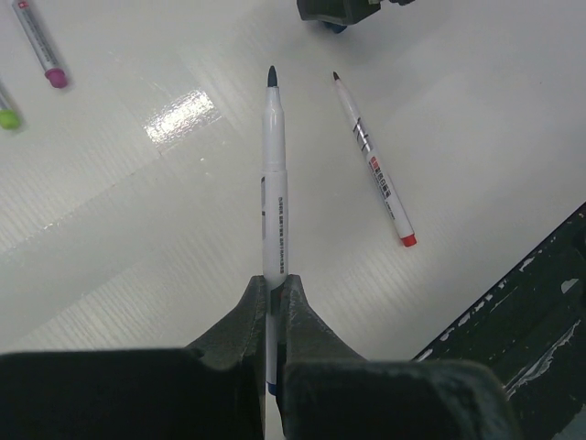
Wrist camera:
Prompt: Can you see whether the red pen at x=374, y=165 or the blue pen at x=275, y=174 is farther from the camera?
Response: the red pen

Prompt: What is the distance between the blue pen at x=275, y=174 and the red pen at x=374, y=165, measured point to point?
Response: 13.5 cm

Prompt: Please estimate how far the spot at pixel x=138, y=295 lies from the spot at pixel x=454, y=103.
Response: 26.6 cm

Prompt: Which one is deeper in the image, the spot at pixel x=550, y=294 or the spot at pixel x=193, y=119?
Response: the spot at pixel x=550, y=294

Prompt: Determine whether the spot at pixel x=454, y=103 or the spot at pixel x=138, y=295 is closer to the camera.
Response: the spot at pixel x=138, y=295

